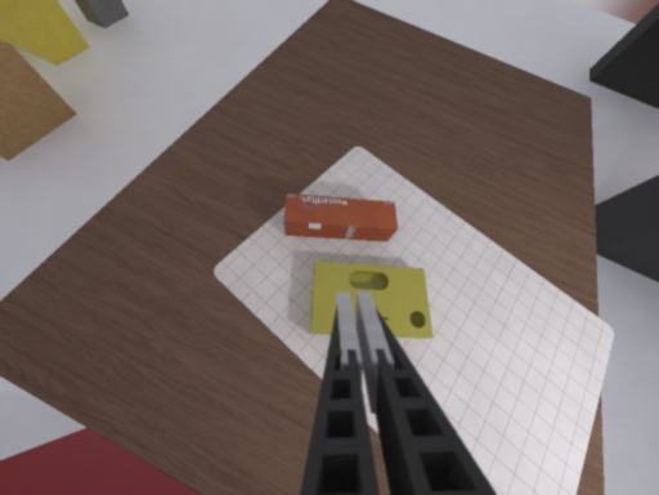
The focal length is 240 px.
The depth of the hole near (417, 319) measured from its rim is 0.017 metres.
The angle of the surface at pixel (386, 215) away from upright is 90°.
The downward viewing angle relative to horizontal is 66°.
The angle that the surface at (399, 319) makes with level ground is 0°.
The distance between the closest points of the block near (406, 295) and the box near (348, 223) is 0.052 metres.
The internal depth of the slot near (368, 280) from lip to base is 0.018 metres.
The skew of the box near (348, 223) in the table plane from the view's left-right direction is 1°.
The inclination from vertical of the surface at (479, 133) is 90°.
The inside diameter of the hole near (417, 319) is 0.025 metres.
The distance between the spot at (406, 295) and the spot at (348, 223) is 0.143 metres.
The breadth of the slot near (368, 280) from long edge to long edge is 0.029 metres.
